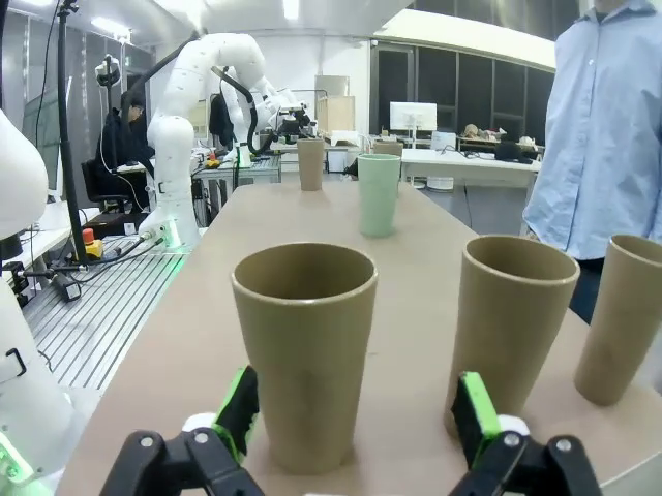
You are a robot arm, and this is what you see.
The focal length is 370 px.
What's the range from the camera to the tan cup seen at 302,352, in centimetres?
That's 19.2 centimetres.
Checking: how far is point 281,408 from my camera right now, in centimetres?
21.8 centimetres or so.
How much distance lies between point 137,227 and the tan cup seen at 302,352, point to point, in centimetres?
Somewhere around 253.4 centimetres.
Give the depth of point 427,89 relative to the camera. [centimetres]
Somewhere near 568.0 centimetres.
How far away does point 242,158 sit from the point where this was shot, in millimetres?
Looks like 2739 millimetres.
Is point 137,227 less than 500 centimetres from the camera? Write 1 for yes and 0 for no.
1
